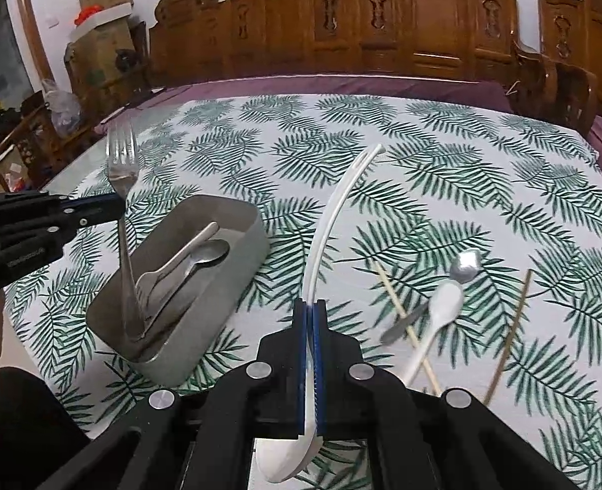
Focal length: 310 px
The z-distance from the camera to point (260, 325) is 288 millimeters.
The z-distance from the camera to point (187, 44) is 1482 millimeters.
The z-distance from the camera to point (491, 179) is 383 millimeters.
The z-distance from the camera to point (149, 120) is 849 millimeters.
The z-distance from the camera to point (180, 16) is 1394 millimeters.
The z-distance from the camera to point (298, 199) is 414 millimeters.
